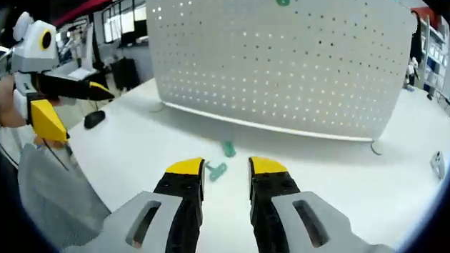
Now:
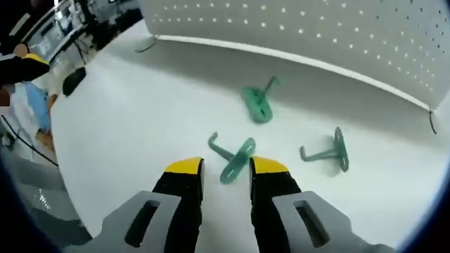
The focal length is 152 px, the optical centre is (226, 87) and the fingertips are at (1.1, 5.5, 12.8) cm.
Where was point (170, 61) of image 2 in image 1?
[175, 121]
